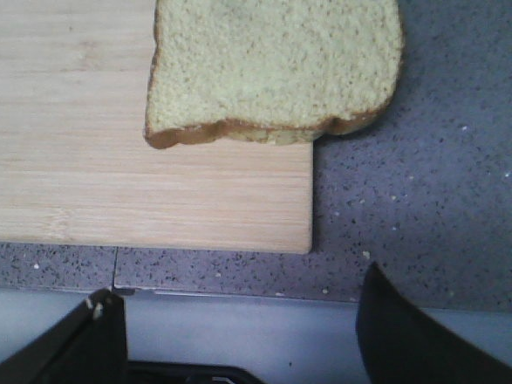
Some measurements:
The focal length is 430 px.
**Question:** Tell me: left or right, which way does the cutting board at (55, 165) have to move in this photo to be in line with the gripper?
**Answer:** right

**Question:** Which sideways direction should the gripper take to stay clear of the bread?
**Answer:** left

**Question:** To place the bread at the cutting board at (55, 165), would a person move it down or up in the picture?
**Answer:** down

